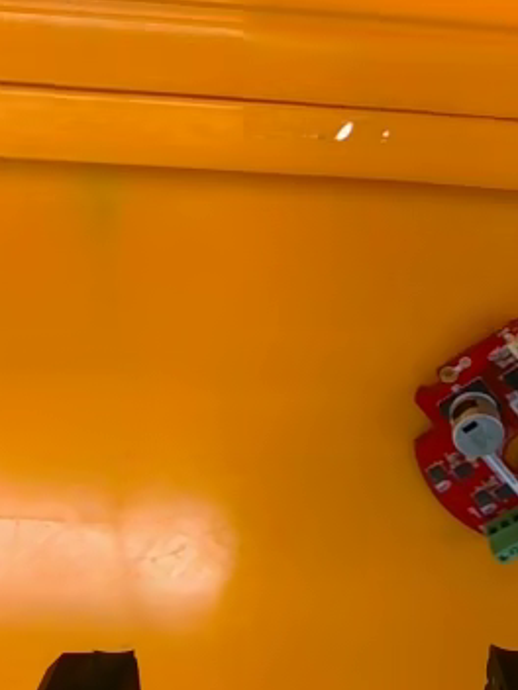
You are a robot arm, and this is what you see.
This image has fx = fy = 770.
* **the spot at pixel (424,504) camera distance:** 27.6 cm.
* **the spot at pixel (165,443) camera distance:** 26.9 cm.
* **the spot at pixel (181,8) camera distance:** 21.6 cm.
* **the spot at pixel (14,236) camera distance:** 24.3 cm.
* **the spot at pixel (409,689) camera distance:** 31.0 cm.
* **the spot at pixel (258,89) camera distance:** 16.8 cm.
